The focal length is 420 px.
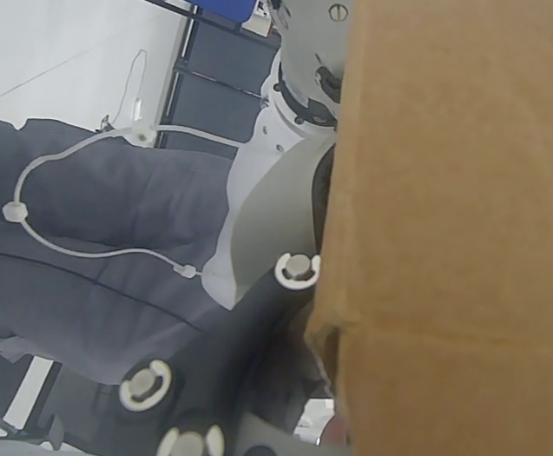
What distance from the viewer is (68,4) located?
6.530 ft

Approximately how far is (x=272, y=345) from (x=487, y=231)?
44mm

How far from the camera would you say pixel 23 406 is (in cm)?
177.1

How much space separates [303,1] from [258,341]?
0.15 meters

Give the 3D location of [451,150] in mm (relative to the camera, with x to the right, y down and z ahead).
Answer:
(31, -13, 69)

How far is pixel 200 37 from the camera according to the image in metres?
4.04

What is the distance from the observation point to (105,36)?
2576 mm

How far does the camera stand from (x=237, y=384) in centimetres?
7.5

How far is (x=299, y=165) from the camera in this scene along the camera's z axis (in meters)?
0.11

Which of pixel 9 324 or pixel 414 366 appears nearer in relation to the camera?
pixel 414 366

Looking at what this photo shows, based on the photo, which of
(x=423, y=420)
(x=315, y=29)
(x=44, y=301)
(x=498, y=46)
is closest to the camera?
(x=423, y=420)

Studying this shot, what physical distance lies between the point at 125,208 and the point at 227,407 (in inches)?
30.35

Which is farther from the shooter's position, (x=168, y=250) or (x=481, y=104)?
(x=168, y=250)

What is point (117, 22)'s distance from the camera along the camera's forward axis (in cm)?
269.8

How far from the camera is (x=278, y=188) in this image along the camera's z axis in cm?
10.8

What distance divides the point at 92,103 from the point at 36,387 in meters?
1.67

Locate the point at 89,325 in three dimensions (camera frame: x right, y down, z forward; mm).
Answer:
(-291, 151, 727)

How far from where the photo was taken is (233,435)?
0.07 meters

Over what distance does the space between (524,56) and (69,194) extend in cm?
82.0

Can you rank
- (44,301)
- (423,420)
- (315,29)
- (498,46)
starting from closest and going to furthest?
(423,420)
(498,46)
(315,29)
(44,301)

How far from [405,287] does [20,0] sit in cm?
204.1

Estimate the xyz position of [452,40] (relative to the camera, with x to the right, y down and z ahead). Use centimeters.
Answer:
(3.7, -3.9, 7.9)
